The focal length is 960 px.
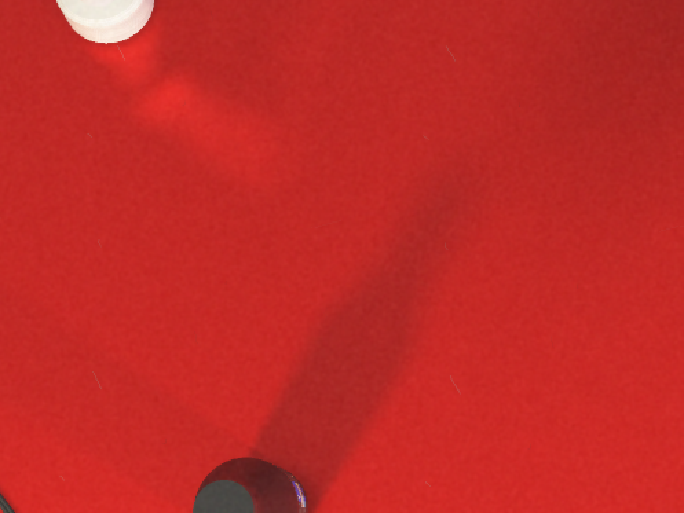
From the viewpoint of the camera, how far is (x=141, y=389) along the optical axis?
71.2 cm

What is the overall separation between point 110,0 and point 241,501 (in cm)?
44.4

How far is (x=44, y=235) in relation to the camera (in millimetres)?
743

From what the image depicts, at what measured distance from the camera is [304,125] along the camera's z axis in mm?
762

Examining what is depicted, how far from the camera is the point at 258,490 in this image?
51.6 centimetres

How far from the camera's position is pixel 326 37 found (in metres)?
0.78

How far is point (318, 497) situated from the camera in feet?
2.27

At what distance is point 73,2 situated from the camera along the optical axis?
2.470 feet

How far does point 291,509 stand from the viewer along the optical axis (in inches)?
21.58

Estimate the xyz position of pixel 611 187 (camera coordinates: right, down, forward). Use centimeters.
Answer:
(20.8, -5.3, 74.5)

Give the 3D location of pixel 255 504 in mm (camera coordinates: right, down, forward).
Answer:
(-43, 122, 474)

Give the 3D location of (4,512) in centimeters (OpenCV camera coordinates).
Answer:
(-24.2, 18.4, 68.8)

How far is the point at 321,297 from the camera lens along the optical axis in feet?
2.39
